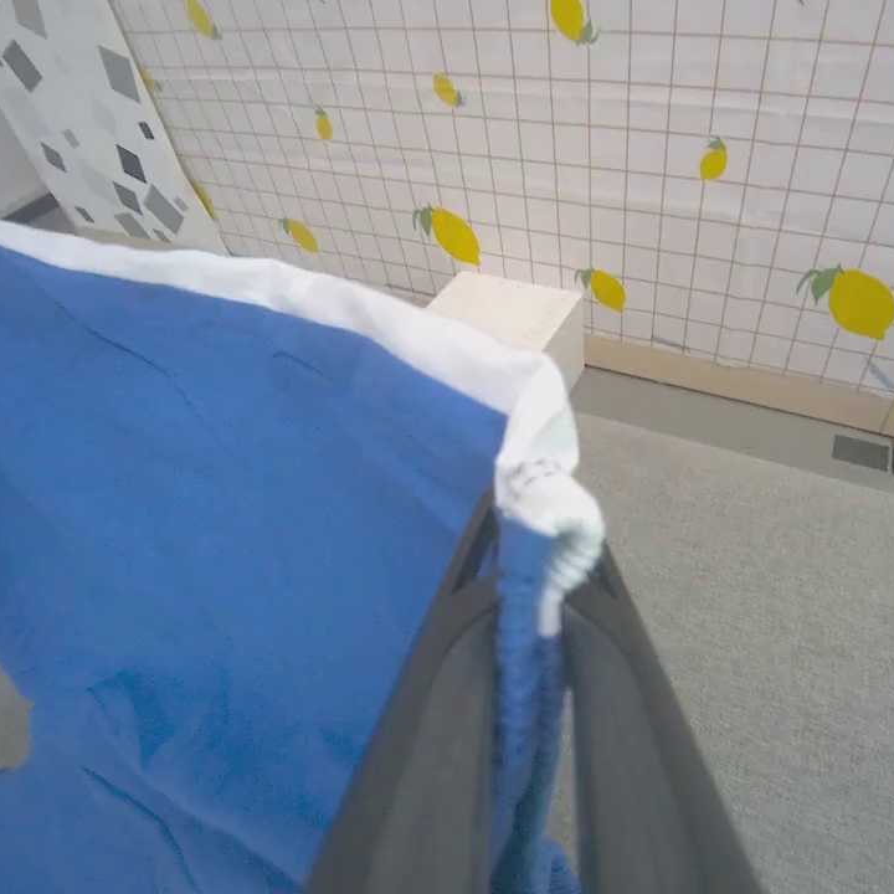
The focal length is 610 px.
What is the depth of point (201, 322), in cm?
15.5
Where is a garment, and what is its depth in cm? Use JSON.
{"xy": [183, 438], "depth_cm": 16.9}
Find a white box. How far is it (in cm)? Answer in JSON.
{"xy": [525, 314], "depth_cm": 91.0}
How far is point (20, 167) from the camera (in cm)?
165.3
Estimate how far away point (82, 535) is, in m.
0.19
